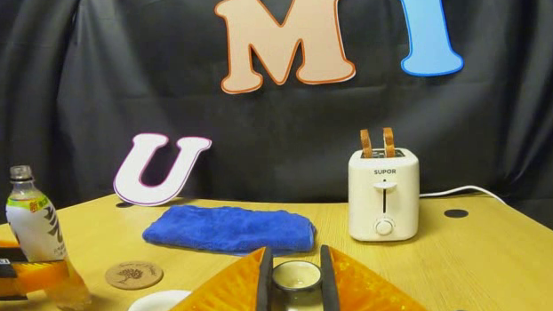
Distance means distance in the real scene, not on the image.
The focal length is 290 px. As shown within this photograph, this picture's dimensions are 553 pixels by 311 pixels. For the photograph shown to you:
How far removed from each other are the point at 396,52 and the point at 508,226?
0.55 meters

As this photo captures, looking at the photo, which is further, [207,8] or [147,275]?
[207,8]

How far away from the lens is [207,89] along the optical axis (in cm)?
84.5

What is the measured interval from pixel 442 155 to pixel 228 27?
0.74m

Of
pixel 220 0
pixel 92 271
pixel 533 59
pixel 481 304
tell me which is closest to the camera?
pixel 481 304

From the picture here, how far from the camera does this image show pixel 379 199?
1.491ft

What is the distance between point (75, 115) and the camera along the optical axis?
101.2 centimetres

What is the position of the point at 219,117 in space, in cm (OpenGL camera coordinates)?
(-17.5, 12.7, -84.9)

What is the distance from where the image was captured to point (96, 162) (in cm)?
100.6

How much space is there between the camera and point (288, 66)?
0.76m

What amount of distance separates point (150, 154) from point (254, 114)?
394mm

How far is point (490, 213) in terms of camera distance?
489 mm

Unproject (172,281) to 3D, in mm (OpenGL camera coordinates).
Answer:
(-163, -225, -388)

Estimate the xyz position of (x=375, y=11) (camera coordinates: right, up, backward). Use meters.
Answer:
(0.268, 0.442, -0.656)

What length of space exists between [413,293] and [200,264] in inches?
13.22

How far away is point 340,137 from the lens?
75.8cm

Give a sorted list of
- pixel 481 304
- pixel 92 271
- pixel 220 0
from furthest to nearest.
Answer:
1. pixel 220 0
2. pixel 92 271
3. pixel 481 304

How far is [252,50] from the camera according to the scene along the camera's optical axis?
79.3 cm

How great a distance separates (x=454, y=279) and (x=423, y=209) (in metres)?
0.32

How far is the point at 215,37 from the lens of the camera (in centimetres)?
80.4

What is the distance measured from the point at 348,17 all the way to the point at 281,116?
0.37 m

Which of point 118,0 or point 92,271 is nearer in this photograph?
point 92,271

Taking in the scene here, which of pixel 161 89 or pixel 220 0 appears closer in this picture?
pixel 220 0
